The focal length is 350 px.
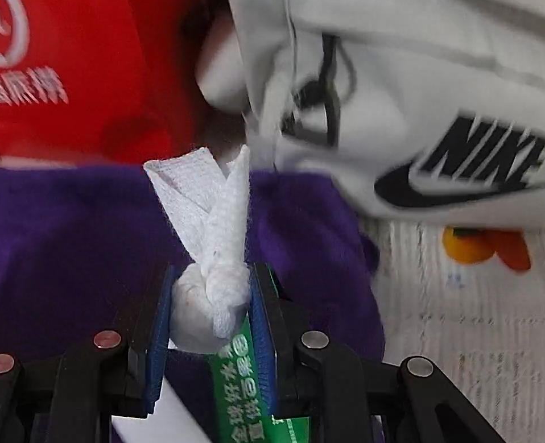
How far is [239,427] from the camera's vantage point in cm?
14.9

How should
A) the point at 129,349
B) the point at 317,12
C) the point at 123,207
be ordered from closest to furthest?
the point at 129,349, the point at 317,12, the point at 123,207

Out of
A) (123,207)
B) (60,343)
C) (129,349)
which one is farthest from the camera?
(123,207)

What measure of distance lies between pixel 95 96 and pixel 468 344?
29.2 centimetres

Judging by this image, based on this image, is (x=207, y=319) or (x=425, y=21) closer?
(x=207, y=319)

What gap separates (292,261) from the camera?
0.610 ft

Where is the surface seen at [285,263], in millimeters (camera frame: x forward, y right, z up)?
(188, 7, -23)

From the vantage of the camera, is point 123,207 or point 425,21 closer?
point 425,21

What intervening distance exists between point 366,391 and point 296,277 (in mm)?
117

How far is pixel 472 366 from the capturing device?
0.601 ft

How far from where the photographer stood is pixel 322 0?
0.15 metres

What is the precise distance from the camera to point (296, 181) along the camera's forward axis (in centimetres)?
20.0

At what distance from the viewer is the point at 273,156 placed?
0.704ft

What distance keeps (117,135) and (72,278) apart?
106 millimetres

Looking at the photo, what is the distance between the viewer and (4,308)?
19.0 centimetres

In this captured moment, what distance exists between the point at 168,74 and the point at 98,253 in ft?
0.43

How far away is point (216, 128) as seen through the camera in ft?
0.96

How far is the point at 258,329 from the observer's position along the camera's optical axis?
3.60 inches

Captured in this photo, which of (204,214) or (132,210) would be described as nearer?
(204,214)

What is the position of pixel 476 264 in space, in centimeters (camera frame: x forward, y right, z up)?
(22.2, 14.9, -3.4)

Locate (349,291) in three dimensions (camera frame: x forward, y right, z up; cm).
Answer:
(17.3, 4.0, -3.6)

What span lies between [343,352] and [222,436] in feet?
0.36

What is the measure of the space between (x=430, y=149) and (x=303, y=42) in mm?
90
